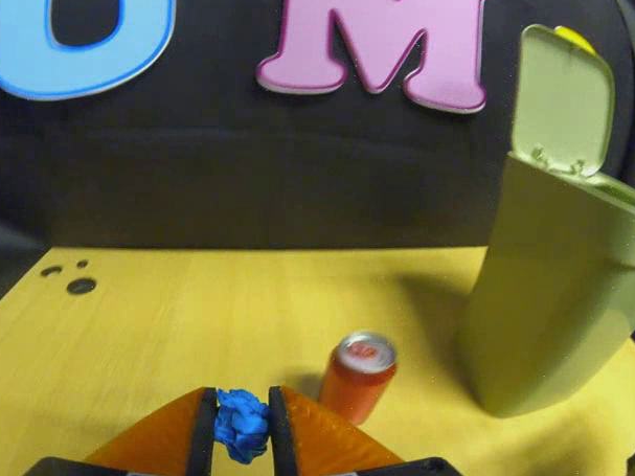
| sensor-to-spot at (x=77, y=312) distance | 0.39 metres |
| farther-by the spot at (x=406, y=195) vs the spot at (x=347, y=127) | 0.09 metres |
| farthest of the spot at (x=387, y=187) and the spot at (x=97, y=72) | the spot at (x=387, y=187) |
